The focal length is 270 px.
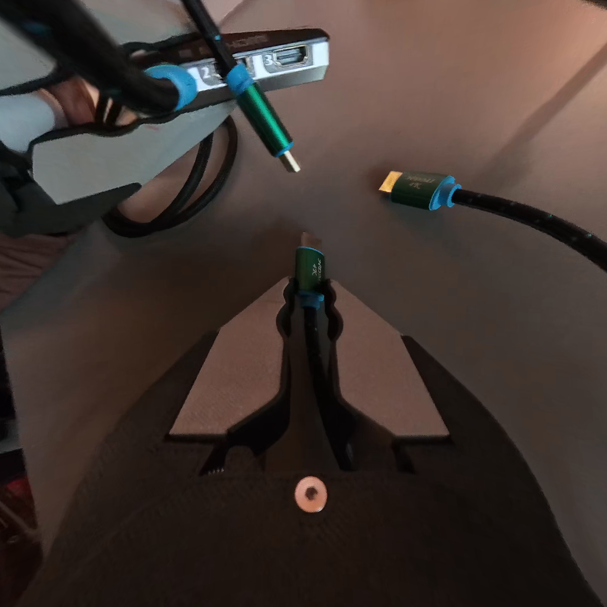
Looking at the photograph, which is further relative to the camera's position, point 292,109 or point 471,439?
point 292,109

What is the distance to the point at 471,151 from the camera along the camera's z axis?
154 mm

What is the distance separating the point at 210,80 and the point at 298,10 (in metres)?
0.193

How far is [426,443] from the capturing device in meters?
0.061

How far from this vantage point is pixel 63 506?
16.5 centimetres

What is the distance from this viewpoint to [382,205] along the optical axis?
0.161 metres

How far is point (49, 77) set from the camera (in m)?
0.109

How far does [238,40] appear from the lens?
0.366 ft

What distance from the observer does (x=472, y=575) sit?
0.040 meters

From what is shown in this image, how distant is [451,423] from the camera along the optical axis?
0.214 feet

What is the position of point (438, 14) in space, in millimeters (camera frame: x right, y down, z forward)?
(93, -197, 187)

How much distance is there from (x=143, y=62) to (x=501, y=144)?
0.177 m

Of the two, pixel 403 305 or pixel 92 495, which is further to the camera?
pixel 403 305

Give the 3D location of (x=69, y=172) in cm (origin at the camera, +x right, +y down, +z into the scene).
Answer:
(-10.8, -6.1, 13.0)

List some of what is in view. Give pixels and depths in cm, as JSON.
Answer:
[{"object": "table", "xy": [442, 88], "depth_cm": 17.1}, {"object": "switch", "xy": [287, 60], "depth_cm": 11.7}, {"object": "loose plug", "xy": [264, 123], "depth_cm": 11.3}]

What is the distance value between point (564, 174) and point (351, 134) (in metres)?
0.120

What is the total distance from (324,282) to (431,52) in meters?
0.173

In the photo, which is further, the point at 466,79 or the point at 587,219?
the point at 466,79
